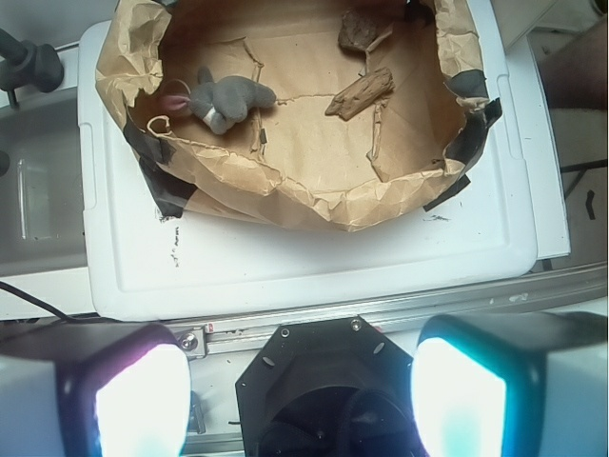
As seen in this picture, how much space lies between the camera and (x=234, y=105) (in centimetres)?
24.9

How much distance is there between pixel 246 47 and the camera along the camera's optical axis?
0.289m

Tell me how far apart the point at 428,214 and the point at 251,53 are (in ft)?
0.744

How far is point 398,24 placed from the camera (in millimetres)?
270

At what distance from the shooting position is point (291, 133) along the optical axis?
0.950 ft

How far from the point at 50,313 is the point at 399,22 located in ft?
1.507

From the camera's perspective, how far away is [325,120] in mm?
289

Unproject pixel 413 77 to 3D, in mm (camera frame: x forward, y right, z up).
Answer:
(272, 110, 138)

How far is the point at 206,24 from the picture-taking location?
0.280m

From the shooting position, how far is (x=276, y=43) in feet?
0.961

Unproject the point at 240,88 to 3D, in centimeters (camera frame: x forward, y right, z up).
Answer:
(25.4, -4.0, 11.9)

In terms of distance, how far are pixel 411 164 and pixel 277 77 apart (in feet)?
0.485

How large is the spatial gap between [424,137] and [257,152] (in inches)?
5.88

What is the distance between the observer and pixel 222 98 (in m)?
0.251

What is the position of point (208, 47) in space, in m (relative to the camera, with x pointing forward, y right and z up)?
(0.292, -0.077, 0.178)

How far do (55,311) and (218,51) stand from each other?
32.2 centimetres

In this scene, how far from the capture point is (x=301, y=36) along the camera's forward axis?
0.292 metres
